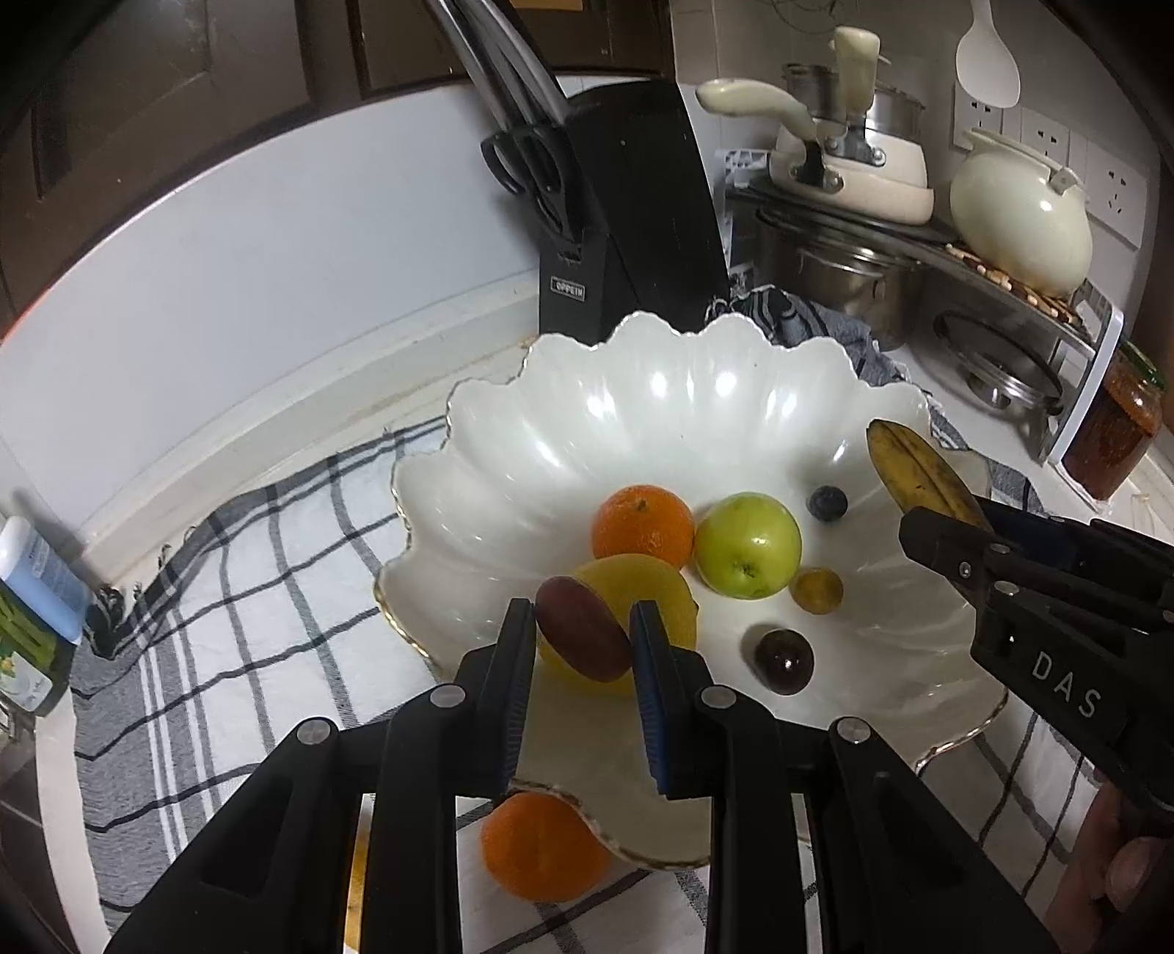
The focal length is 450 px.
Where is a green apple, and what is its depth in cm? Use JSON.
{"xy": [749, 545], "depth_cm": 17.7}
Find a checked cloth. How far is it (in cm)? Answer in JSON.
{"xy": [243, 588], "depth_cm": 23.9}
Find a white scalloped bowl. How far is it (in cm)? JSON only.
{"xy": [661, 412], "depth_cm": 27.6}
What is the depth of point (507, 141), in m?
0.23
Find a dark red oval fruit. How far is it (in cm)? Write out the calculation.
Position in the image: (584, 639)
Edges: (540, 587), (626, 673)
Size in the image = sqrt((626 - 540)^2 + (673 - 587)^2) = 122 px
Real size: about 3.3 cm
Depth = focal length * real size / size in the image = 450 * 3.3 / 122 = 12.2 cm
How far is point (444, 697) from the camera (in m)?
0.07
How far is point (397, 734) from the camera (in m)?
0.06
